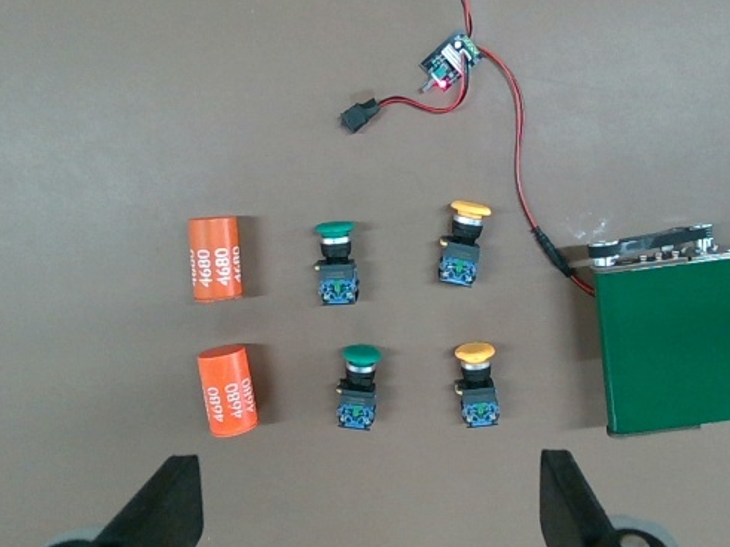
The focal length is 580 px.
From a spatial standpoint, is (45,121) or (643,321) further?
(45,121)

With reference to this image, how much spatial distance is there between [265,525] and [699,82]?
2.071ft

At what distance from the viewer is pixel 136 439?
63.2 cm

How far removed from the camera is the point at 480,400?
559 millimetres

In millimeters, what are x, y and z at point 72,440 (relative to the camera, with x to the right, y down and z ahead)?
(-308, 176, 638)

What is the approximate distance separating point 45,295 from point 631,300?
575mm

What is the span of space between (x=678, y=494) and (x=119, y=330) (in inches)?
23.81

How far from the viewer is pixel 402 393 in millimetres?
598

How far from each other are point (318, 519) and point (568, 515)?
556 mm

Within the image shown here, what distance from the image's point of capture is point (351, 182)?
0.569m

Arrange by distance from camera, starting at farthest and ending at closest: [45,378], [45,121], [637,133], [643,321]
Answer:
[45,378] > [45,121] > [637,133] > [643,321]

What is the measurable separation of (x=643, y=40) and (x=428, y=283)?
0.311 meters

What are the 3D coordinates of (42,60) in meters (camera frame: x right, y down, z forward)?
(-0.315, -0.209, 0.578)

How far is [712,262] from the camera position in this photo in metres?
0.478

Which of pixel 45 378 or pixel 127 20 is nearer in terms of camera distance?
pixel 127 20

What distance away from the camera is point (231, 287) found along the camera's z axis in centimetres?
56.0

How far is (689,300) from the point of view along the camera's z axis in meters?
0.486

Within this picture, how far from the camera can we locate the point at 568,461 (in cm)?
14.0

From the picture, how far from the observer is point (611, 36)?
20.51 inches

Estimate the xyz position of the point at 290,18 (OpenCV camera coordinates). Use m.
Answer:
(-0.071, -0.245, 0.548)

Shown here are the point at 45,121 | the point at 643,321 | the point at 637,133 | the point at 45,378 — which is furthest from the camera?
the point at 45,378

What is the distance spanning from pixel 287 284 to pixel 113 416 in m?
0.235

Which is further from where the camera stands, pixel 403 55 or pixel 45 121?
pixel 45 121
